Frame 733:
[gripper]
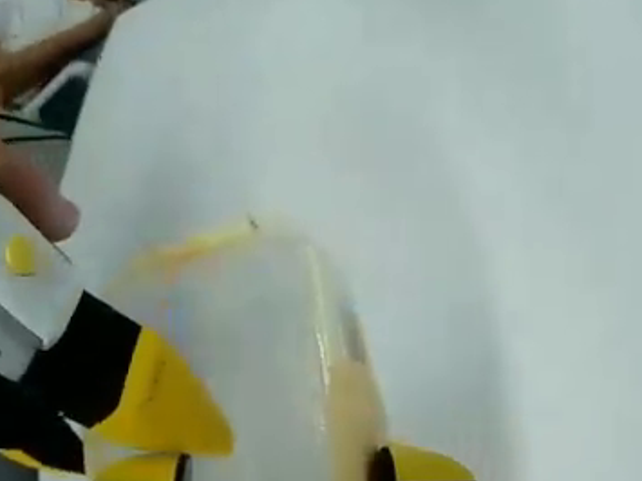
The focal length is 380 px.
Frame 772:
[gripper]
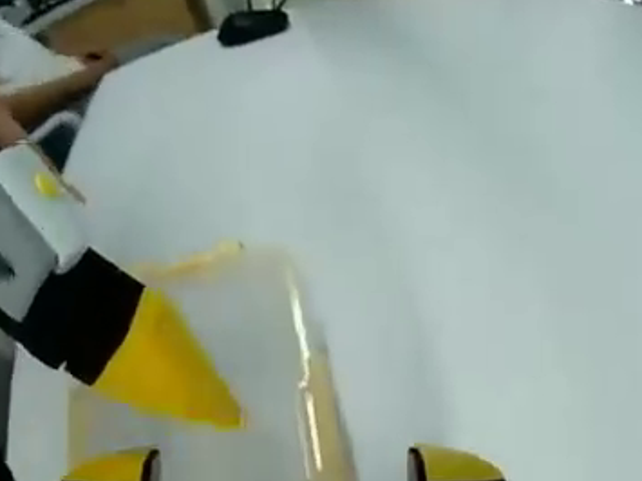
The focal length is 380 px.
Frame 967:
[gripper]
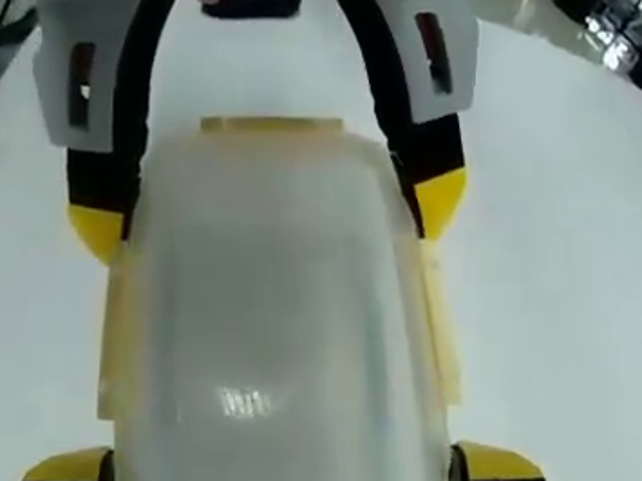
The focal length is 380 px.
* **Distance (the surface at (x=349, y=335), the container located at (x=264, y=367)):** 4.0 cm
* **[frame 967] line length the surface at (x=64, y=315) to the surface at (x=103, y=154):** 11.9 cm
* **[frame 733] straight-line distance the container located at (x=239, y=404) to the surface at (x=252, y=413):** 0.9 cm
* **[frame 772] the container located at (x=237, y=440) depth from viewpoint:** 19.0 cm
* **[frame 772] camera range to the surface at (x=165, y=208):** 30.1 cm
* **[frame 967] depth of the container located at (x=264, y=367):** 15.3 cm
